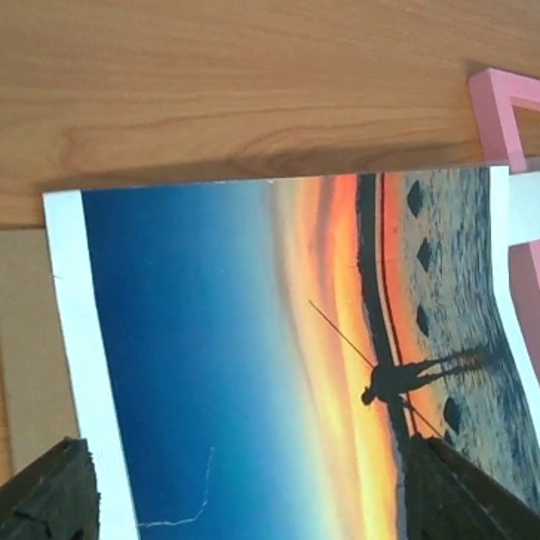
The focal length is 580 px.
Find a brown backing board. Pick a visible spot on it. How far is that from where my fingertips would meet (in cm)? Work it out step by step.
Where the fingertips would meet: pixel (251, 475), depth ≈ 9.5 cm
Brown backing board: pixel (18, 336), depth ≈ 24.1 cm
Ahead = object depth − fingertip depth = 24.1 − 9.5 = 14.6 cm
Right of the fingertips ≈ -9.5 cm
Down from the fingertips ≈ -0.4 cm
Total distance = √(ahead² + right² + down²) = √(14.6² + (-9.5)² + (-0.4)²) = 17.4 cm
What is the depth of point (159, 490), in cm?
25.4
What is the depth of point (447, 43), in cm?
45.2
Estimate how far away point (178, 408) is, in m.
0.267
